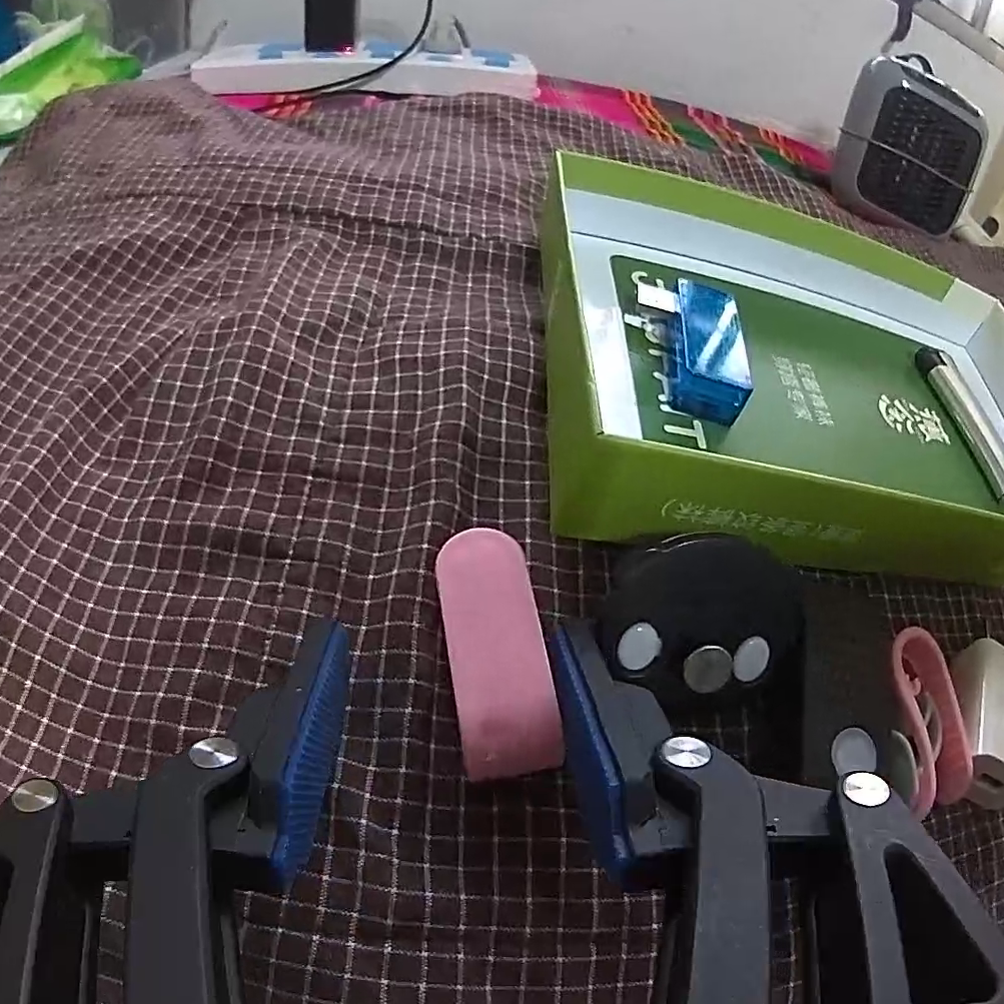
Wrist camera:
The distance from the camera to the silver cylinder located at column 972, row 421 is 7 inches.
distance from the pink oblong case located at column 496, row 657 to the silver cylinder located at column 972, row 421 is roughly 9 inches
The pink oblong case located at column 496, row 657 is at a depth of 4 inches.
